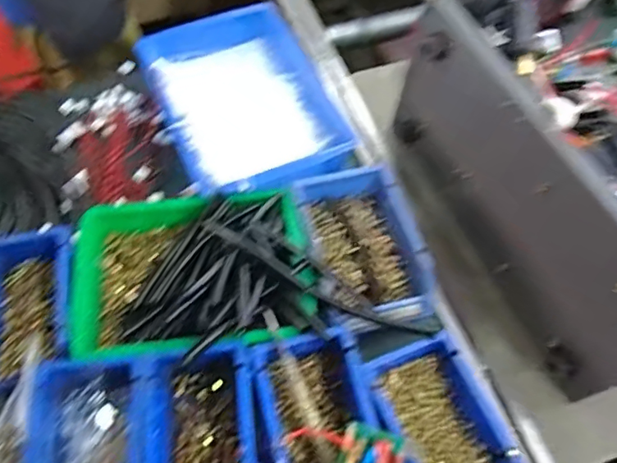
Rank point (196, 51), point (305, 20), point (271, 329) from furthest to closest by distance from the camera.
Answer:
point (305, 20) > point (196, 51) > point (271, 329)

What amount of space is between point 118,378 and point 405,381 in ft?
0.97

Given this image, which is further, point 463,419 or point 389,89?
point 389,89

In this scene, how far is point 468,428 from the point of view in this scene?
552 millimetres

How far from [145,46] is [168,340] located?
0.44m

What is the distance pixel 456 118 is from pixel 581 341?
279 millimetres

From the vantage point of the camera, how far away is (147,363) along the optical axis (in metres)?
0.52

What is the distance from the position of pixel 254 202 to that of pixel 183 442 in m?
0.26

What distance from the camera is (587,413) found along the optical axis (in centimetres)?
65.0

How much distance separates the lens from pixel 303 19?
0.92m

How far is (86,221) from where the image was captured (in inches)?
23.53

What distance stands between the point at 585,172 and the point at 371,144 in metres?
0.34

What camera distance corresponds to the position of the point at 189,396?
55.8 cm

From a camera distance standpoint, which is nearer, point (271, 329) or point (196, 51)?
point (271, 329)

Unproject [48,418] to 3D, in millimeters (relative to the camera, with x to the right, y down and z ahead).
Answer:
(-257, 184, 524)

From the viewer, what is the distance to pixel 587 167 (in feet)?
1.59

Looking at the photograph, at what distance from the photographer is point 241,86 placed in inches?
29.31

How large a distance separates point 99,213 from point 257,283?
21.2cm

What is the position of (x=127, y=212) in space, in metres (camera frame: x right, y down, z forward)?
(-0.217, -0.023, 0.623)

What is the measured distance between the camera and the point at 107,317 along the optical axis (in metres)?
0.58

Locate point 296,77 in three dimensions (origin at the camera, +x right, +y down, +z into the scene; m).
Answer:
(-0.018, -0.222, 0.752)

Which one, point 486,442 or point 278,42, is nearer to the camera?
point 486,442

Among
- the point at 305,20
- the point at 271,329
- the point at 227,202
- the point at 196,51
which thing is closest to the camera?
the point at 271,329
